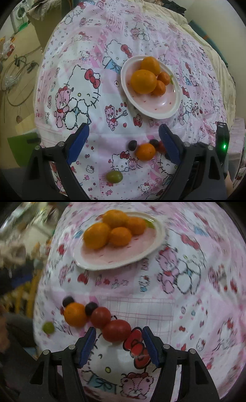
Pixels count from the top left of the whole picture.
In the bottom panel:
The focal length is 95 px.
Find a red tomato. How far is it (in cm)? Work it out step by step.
Location: (116, 331)
Endpoints: (102, 334), (130, 327)
Apparent size = √((130 - 102)² + (334 - 327)²) = 29 px
Real size ≈ 3.9 cm
Depth = focal length · real size / apparent size = 95 · 3.9 / 29 = 12.8 cm
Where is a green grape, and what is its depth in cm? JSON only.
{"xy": [48, 328], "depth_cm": 15.6}
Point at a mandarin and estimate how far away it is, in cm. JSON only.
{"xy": [75, 315], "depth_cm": 13.7}
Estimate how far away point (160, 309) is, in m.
0.120
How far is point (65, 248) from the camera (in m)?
0.201
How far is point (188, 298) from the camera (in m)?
0.108
